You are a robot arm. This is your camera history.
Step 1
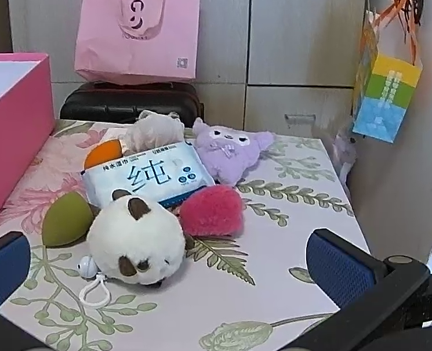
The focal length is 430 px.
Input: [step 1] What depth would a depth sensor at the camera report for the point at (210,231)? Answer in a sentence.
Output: The distance from the camera to the point at (210,231) is 15.6 inches.
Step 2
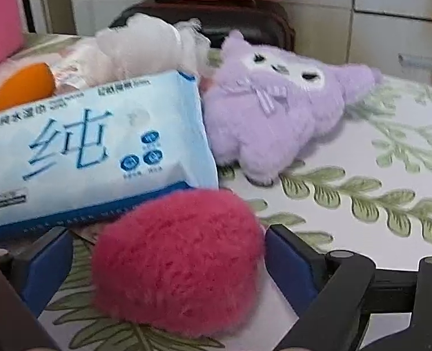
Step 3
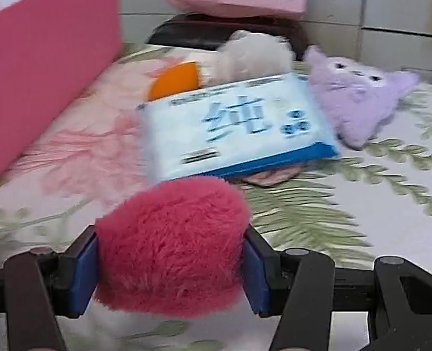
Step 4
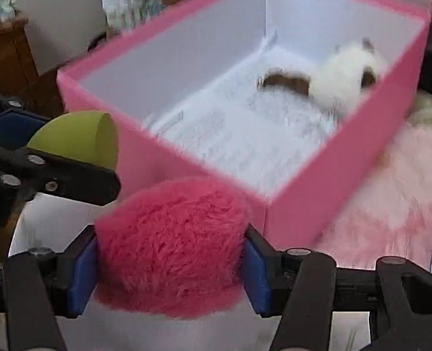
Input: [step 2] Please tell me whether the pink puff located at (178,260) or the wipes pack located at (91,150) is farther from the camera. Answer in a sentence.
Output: Ranking the pink puff located at (178,260) and the wipes pack located at (91,150) by depth, the farther comes out as the wipes pack.
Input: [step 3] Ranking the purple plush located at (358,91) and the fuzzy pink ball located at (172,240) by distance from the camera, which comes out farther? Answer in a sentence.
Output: Out of the purple plush located at (358,91) and the fuzzy pink ball located at (172,240), the one further from the camera is the purple plush.
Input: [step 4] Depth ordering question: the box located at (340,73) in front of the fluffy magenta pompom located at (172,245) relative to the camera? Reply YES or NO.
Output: NO
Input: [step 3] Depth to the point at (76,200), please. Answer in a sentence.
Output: In camera coordinates, the point at (76,200) has a depth of 10.4 inches.
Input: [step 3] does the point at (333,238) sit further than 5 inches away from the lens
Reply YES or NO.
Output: YES
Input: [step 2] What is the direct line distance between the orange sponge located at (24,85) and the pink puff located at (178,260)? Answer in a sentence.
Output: A straight line from the orange sponge located at (24,85) to the pink puff located at (178,260) would be 5.8 inches long.
